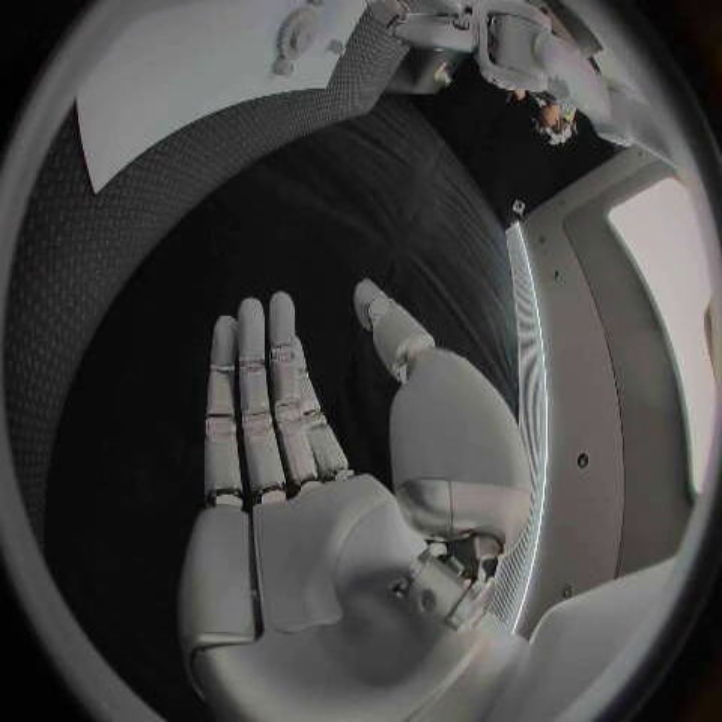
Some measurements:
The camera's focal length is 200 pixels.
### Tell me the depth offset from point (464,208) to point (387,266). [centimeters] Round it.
Close to -58 centimetres.

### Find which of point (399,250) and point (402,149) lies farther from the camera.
Point (402,149) is further.

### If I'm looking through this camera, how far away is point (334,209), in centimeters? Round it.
75 centimetres.

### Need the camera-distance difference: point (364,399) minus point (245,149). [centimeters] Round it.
44 centimetres behind.

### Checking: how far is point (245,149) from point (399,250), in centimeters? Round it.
Somewhere around 81 centimetres.

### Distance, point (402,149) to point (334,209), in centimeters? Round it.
They're about 89 centimetres apart.

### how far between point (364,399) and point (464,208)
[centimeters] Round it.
About 167 centimetres apart.

